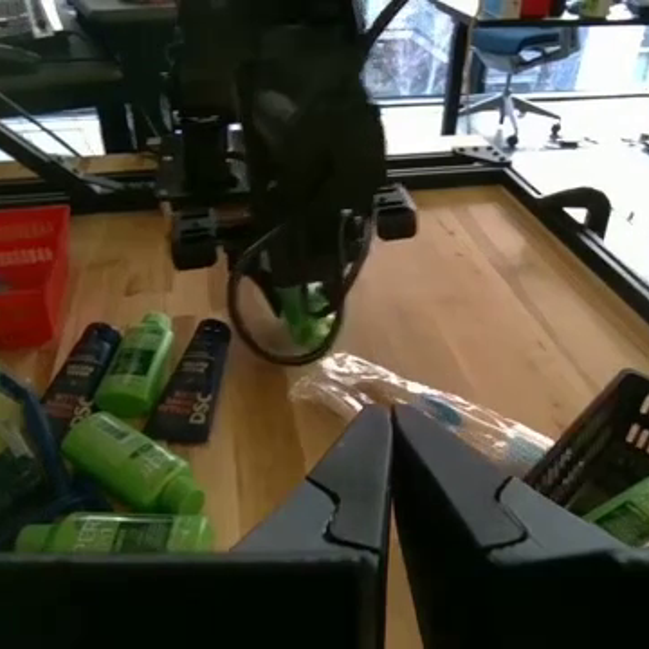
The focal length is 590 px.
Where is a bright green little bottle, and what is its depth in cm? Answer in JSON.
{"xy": [87, 532], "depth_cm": 30.6}
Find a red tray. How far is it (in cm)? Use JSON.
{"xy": [15, 237], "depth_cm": 54.4}
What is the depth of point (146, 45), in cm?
92.7
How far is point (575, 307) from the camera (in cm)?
53.0
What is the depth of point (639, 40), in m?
3.484
